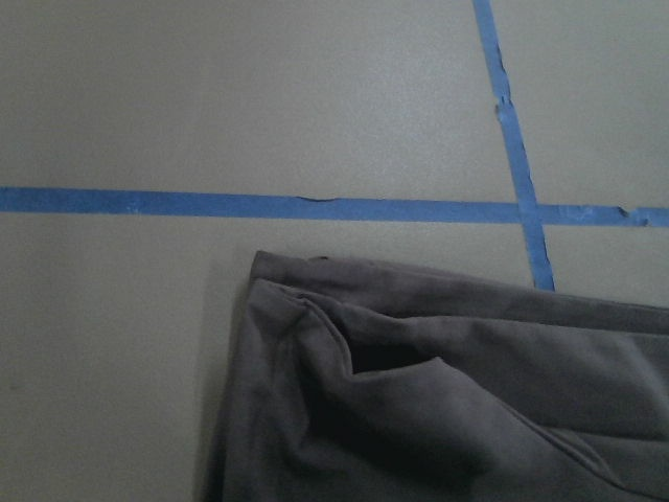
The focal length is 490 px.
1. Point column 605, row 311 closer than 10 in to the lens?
Yes.
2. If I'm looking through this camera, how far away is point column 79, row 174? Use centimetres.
Approximately 18.7 cm.
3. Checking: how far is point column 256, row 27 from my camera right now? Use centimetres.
It's 22.5 cm away.
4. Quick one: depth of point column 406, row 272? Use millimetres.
Its depth is about 194 mm.
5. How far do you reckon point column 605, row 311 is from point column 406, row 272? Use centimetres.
Approximately 8.7 cm.
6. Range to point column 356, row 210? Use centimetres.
About 20.2 cm.
